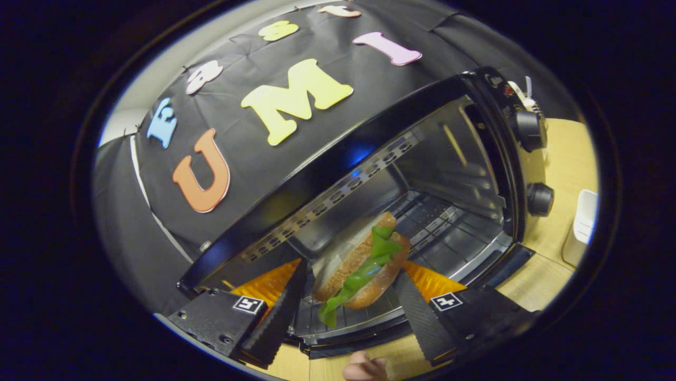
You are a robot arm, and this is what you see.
Which one is more in the foreground, pixel [415, 313] or pixel [211, 149]? Use a full sentence. Comparing pixel [415, 313] with pixel [211, 149], the nearer to the camera is pixel [415, 313].
I wonder if pixel [248, 116] is further away from the camera than pixel [313, 159]. yes
Figure out whether pixel [204, 186] or pixel [442, 226] is nearer the camera. Use a full sentence. In the depth comparison of pixel [442, 226] and pixel [204, 186], the closer one is pixel [442, 226].
What's the distance to pixel [303, 122] from the camera position in cm? Use a full sentence. The distance between the lens and pixel [303, 122] is 53.5 centimetres.
Distance, pixel [442, 226] to pixel [303, 122] in cm? Tell me briefly. Straight-line distance, pixel [442, 226] to pixel [303, 122]: 54.7 centimetres.
how far is pixel [415, 313] from pixel [211, 149] in real life
I need it in cm. Use a full sentence. The estimated distance from pixel [415, 313] to pixel [211, 149] is 79.1 centimetres.
